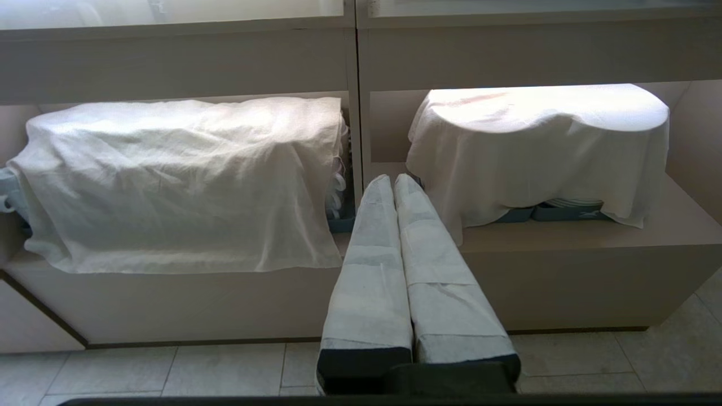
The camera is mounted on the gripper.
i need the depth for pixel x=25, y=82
53 centimeters.
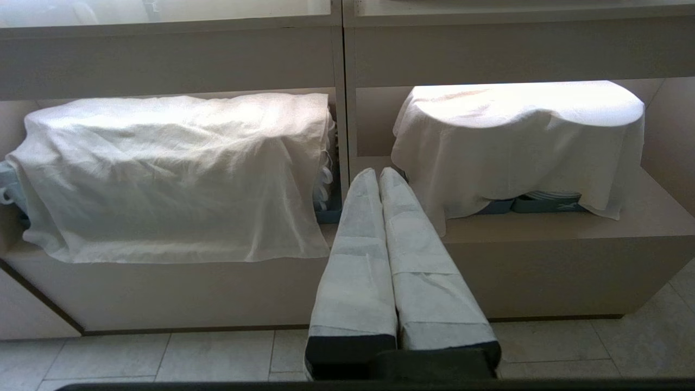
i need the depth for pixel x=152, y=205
82 centimeters.
